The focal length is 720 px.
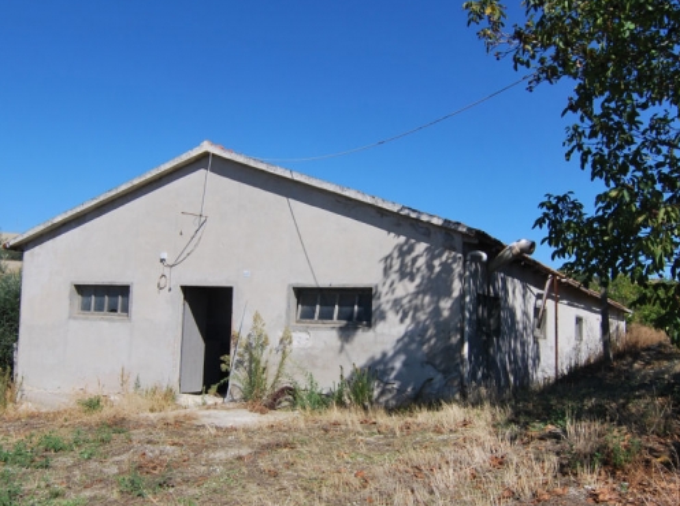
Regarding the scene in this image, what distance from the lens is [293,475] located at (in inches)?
289

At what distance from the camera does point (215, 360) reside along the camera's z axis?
1570 cm

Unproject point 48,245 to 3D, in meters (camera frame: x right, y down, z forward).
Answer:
(-6.12, -0.15, 15.13)

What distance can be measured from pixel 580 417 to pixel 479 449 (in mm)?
1537

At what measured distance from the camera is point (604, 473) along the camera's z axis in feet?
21.3

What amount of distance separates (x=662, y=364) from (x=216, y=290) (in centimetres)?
885

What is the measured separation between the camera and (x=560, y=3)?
8649mm

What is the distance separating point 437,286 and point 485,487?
5.52 m

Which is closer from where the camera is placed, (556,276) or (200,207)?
(200,207)

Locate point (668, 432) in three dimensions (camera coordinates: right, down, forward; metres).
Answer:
(3.37, 1.85, 7.41)

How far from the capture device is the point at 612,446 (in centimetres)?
678

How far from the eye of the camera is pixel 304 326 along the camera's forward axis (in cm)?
1253

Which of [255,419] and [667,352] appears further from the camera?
[667,352]

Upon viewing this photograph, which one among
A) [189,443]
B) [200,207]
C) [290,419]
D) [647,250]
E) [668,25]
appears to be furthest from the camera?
[200,207]

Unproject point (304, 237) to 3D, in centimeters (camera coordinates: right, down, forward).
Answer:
(-63, -27, 1267)

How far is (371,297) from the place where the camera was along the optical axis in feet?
40.0

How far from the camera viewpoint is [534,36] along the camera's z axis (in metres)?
9.04

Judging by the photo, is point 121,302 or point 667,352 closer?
point 121,302

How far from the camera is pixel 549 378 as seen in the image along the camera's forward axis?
16.9 m

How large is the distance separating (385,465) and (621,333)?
23348 millimetres

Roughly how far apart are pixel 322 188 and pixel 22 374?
25.4 ft

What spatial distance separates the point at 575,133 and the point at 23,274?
1197cm

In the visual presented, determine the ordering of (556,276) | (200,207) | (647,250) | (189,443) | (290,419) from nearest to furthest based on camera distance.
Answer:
(647,250)
(189,443)
(290,419)
(200,207)
(556,276)
